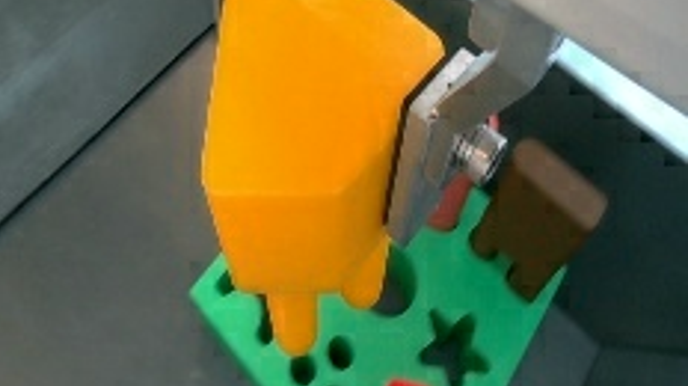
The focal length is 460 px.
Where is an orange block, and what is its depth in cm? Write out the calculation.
Location: (318, 63)
Edges: (205, 136), (389, 169)
Size in the image = sqrt((389 - 205)**2 + (169 - 136)**2) = 187 px
True size ~ 4.6 cm
Distance = focal length * true size / size in the image = 460 * 4.6 / 187 = 11.3 cm
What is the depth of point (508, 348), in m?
0.371
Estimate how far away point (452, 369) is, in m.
0.366
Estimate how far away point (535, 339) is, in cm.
42.4
